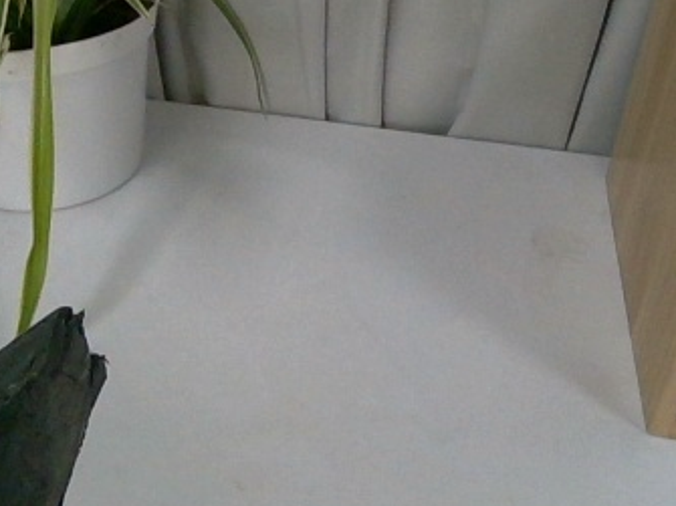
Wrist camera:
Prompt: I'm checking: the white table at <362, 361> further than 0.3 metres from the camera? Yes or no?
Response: yes

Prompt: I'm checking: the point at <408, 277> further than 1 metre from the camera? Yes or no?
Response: no

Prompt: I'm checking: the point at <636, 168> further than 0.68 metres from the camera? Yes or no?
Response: no

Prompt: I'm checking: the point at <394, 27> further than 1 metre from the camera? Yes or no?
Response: no

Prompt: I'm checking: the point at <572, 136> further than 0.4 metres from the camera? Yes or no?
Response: yes

